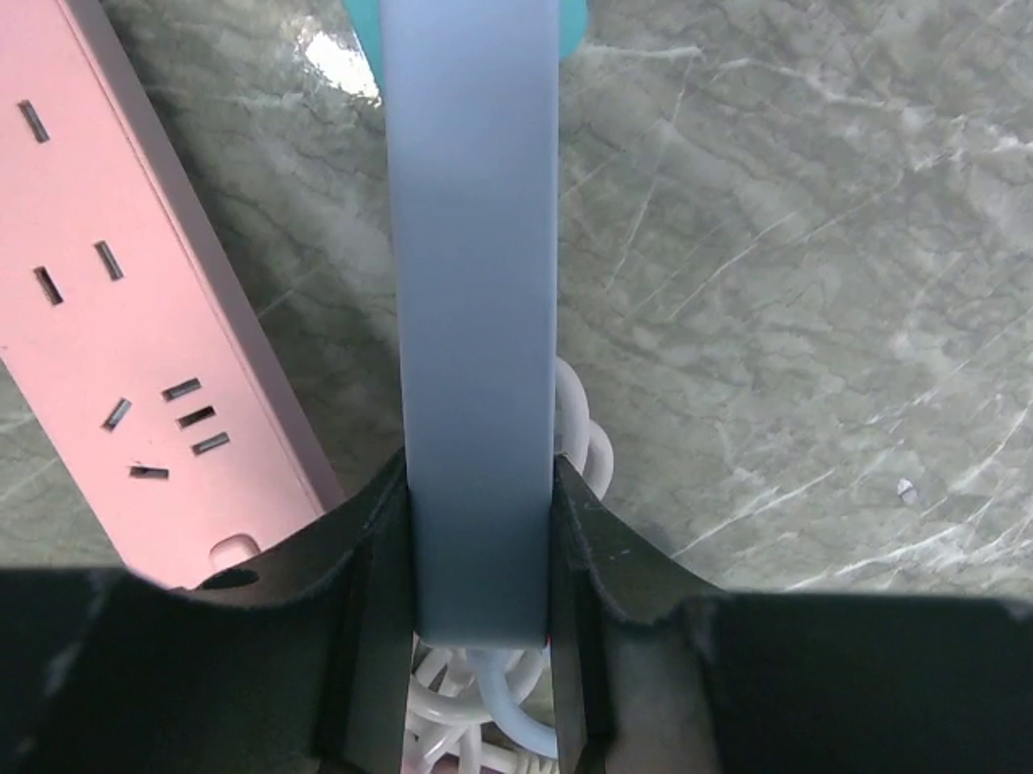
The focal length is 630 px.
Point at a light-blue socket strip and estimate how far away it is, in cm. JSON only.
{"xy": [472, 73], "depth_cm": 9.3}
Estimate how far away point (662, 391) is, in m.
0.206
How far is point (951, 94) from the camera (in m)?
0.186
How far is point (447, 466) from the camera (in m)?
0.113
